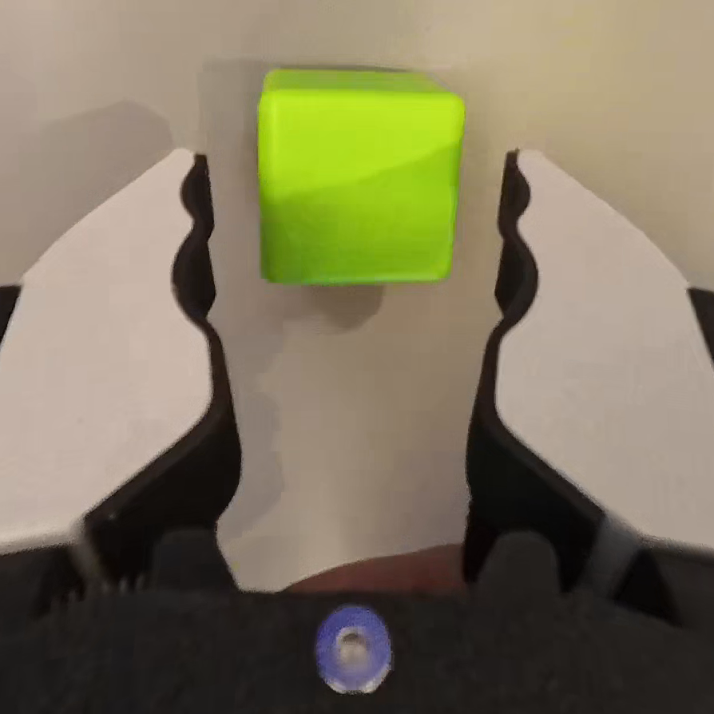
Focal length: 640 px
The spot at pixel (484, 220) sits 0.179 metres from the camera.
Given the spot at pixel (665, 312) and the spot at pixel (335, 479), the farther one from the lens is the spot at pixel (335, 479).
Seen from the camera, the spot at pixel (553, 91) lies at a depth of 0.161 metres.
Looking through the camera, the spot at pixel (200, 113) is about 0.154 metres away.
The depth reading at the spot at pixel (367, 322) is 0.192 metres.
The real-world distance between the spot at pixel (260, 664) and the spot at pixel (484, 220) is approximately 0.145 metres.
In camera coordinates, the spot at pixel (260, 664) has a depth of 0.055 metres.
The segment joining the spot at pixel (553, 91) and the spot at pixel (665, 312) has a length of 0.100 metres.
